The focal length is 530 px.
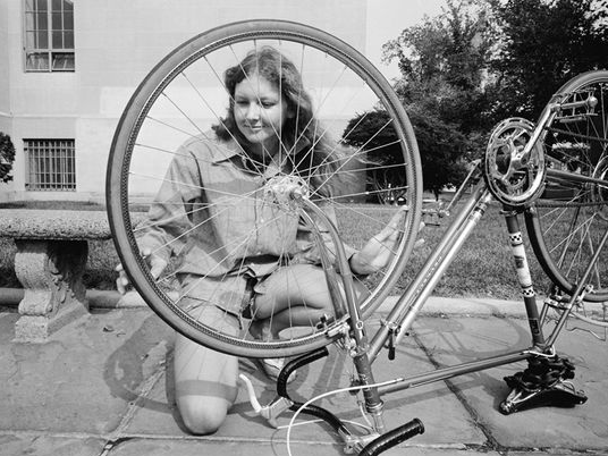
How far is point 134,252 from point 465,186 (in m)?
1.12

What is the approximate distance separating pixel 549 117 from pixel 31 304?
8.30ft

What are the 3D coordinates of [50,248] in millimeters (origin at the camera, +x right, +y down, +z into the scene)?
(-1315, 109, 2735)

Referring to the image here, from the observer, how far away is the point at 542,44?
13854 mm

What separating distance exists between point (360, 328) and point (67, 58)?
14829mm

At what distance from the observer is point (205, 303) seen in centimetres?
200

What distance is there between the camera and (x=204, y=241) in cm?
208

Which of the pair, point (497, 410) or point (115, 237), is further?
point (497, 410)

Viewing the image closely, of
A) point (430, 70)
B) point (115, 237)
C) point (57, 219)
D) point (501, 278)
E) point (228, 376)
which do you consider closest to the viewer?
point (115, 237)

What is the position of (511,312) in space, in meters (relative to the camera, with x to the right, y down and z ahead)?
(1.27, 0.52, 3.22)

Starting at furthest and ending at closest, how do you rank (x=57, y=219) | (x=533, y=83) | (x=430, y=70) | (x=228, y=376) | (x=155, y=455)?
(x=430, y=70) > (x=533, y=83) > (x=57, y=219) > (x=228, y=376) > (x=155, y=455)

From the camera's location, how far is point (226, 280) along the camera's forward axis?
2085 mm

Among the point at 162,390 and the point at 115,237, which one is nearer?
the point at 115,237

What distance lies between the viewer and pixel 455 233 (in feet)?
5.74

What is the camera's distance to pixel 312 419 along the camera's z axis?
1.93 m

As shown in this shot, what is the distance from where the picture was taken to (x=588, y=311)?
3.23 meters

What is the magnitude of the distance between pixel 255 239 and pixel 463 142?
13.8 metres

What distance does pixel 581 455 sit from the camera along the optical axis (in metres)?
1.72

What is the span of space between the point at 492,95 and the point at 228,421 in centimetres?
1845

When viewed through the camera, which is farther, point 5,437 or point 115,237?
point 5,437

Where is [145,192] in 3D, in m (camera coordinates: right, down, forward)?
(-3.23, -0.73, 10.77)

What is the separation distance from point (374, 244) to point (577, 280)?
1.00m

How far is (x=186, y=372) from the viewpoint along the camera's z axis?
1.92 metres
